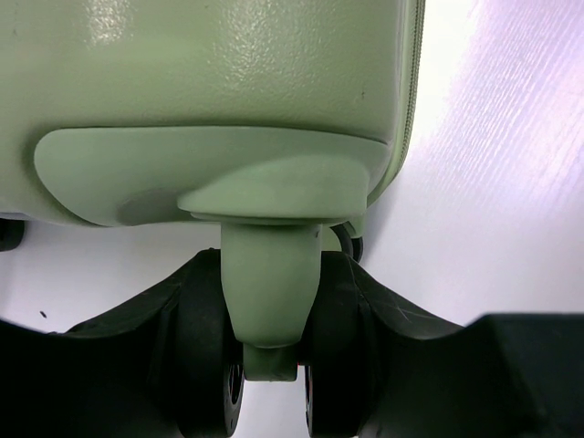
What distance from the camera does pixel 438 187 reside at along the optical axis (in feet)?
0.895

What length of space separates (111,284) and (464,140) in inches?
13.34

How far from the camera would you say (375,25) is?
6.5 centimetres

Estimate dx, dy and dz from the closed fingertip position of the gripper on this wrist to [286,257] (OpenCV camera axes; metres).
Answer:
(0.005, -0.010, -0.069)

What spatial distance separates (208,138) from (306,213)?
24mm

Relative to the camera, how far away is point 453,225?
0.271 metres

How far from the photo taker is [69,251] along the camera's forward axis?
0.356 m

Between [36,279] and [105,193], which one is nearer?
[105,193]

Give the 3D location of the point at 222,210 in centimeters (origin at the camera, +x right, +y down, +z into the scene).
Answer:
(-1.5, -0.2, 7.2)

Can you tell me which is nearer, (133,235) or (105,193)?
(105,193)

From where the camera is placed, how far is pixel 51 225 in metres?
0.361

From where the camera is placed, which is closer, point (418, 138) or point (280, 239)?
point (280, 239)

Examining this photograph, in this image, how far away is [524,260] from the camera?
0.261 m

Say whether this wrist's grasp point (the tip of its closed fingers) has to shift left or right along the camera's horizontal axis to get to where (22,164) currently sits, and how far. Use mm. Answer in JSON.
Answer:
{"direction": "left", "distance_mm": 55}

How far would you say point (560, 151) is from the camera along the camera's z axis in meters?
0.253

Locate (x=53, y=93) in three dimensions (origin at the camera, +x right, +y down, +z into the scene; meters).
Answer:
(-0.048, -0.025, 0.070)

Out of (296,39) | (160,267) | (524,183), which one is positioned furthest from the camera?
(160,267)

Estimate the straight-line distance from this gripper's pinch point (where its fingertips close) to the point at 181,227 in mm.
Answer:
200

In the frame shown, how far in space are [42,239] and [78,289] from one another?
0.217ft

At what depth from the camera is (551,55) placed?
25.2 cm

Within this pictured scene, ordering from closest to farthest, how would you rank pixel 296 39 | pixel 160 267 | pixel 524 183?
pixel 296 39 < pixel 524 183 < pixel 160 267

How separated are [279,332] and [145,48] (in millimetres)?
66

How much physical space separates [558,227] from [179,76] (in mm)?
285

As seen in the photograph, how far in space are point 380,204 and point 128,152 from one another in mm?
235

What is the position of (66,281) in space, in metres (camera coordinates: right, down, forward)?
(-0.232, 0.063, 0.359)

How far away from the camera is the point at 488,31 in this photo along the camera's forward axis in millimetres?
260

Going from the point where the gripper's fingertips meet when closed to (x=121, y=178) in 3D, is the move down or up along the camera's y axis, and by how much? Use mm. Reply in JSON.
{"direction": "up", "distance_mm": 27}
